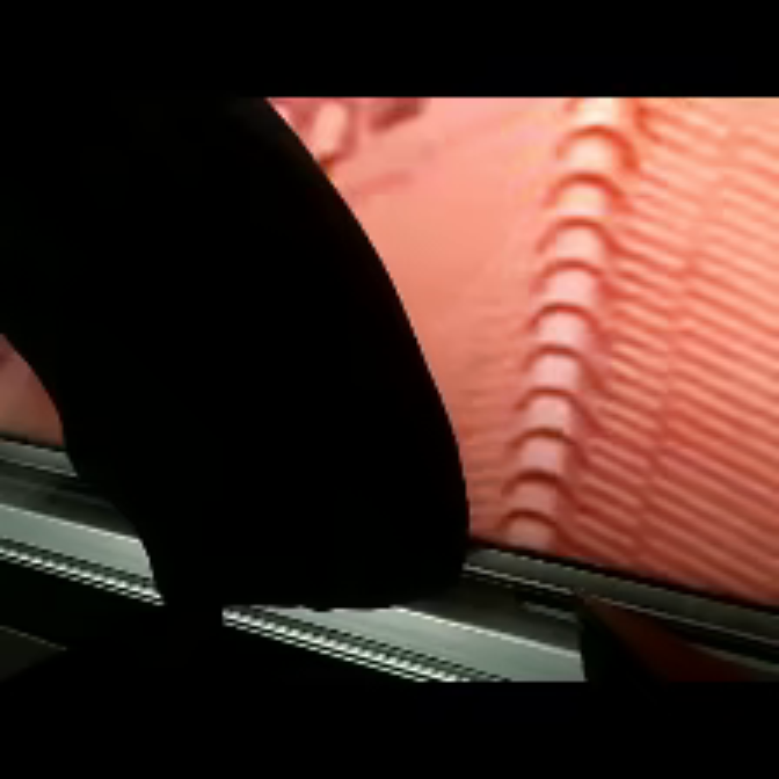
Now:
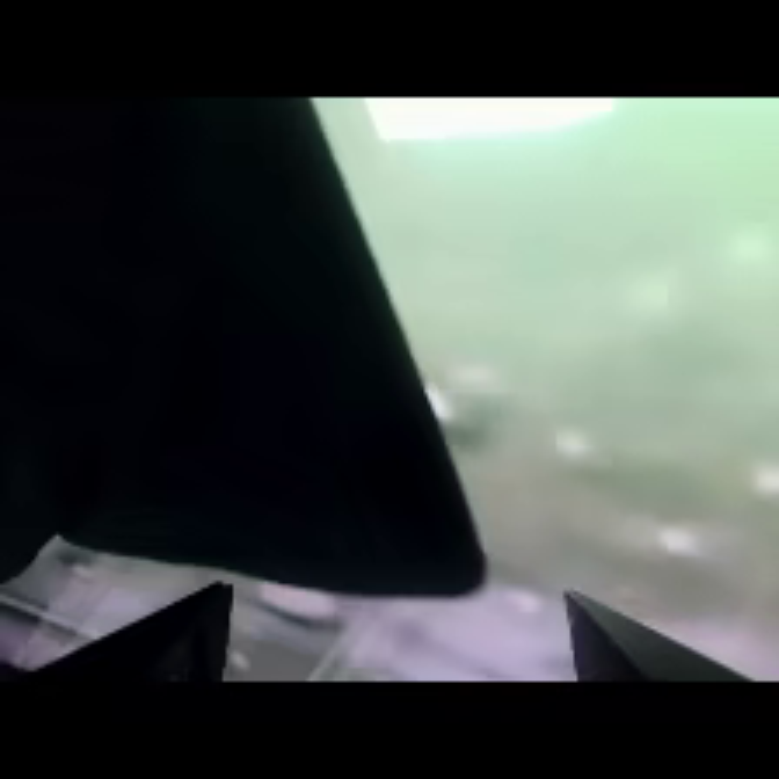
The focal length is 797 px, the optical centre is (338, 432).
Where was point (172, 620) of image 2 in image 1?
on the gripper
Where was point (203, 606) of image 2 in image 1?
on the gripper
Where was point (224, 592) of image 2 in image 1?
on the gripper
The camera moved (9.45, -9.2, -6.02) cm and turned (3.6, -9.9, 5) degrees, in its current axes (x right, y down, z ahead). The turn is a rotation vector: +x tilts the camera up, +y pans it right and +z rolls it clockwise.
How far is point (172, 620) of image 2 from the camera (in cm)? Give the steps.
In image 1: it moves with the camera, so can't triangulate
Depth ≈ 14.0 cm
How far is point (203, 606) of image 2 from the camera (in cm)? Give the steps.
In image 1: it moves with the camera, so can't triangulate
Depth ≈ 14.8 cm
